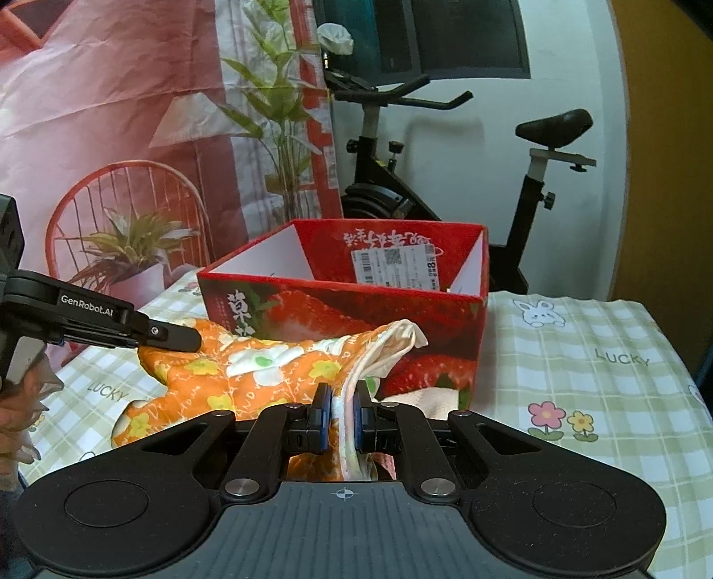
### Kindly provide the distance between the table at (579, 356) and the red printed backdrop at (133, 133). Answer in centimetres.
89.9

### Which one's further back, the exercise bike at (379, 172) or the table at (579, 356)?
exercise bike

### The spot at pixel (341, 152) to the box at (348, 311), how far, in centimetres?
109.6

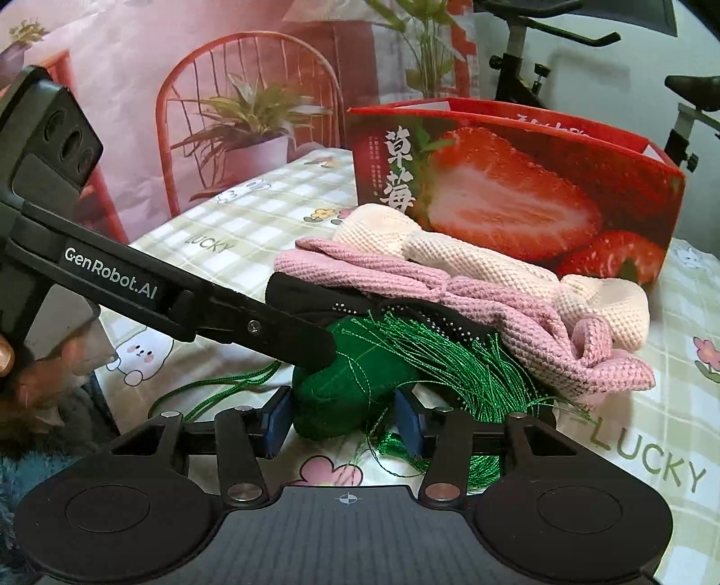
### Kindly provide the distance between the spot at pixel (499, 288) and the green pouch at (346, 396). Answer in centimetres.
11.0

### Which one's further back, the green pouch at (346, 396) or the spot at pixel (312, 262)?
spot at pixel (312, 262)

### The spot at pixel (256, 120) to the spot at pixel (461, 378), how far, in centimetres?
66.0

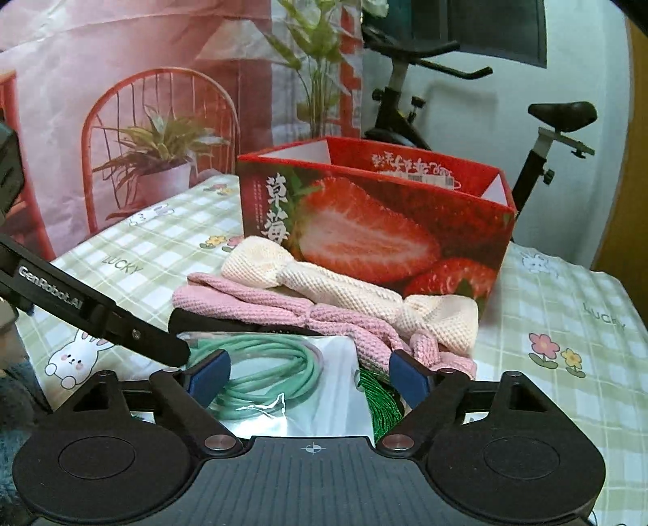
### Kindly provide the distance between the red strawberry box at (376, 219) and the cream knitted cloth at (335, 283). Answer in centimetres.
7.4

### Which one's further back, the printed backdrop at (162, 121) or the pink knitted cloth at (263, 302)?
printed backdrop

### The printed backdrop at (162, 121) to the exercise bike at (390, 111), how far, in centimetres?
83.6

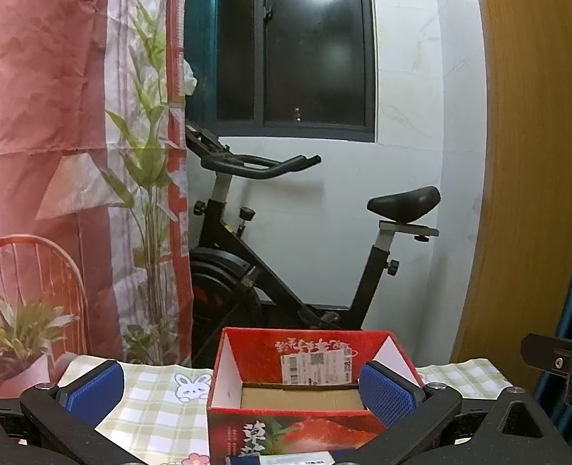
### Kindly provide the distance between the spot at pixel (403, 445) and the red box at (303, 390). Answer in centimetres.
62.8

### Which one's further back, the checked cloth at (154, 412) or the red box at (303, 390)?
red box

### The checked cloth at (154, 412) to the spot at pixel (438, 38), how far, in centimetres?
158.2

